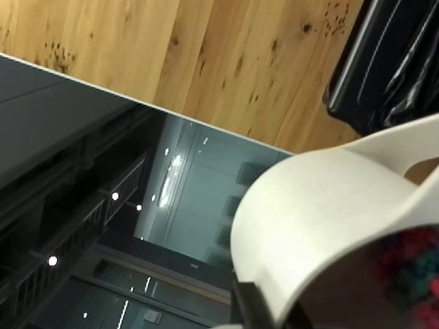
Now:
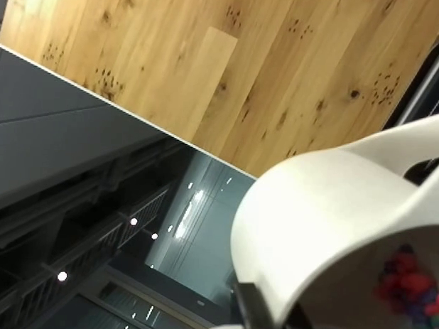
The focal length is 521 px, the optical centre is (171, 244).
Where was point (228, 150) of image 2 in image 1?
[191, 105]
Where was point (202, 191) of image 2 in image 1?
[179, 155]
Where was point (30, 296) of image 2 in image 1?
[24, 286]
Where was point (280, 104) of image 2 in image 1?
[235, 50]
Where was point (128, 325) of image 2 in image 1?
[127, 299]
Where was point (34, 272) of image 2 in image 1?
[24, 261]
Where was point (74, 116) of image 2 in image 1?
[37, 98]
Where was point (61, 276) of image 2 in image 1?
[52, 261]
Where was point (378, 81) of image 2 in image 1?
[328, 11]
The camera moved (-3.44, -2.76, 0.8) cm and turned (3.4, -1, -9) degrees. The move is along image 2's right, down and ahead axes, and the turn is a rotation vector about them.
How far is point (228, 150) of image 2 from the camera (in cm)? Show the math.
Match in image 1: (191, 105)
Lens distortion: small
With the camera's turn undone = (191, 105) rotated by (-3.4, 1, 9) degrees = (219, 143)
Disparity in x = 219 - 228 = -9 px, too small to triangulate
Estimated depth ≈ 186.3 cm
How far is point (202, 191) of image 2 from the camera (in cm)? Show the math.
Match in image 1: (179, 155)
Lens distortion: small
With the camera's turn undone = (179, 155) rotated by (-3.4, 1, 9) degrees = (199, 189)
Disparity in x = 199 - 202 = -3 px, too small to triangulate
Estimated depth ≈ 626.8 cm
